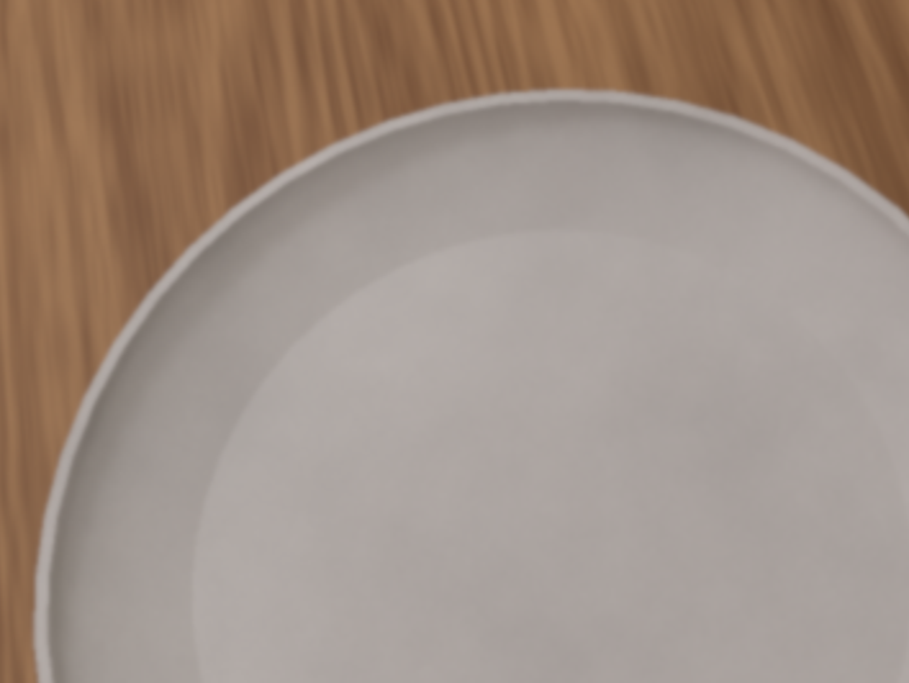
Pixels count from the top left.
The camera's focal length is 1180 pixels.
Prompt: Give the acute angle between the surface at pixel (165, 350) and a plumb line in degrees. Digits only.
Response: 48

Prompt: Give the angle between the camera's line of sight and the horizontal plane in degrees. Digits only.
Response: 65

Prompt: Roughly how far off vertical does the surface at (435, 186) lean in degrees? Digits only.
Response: 60

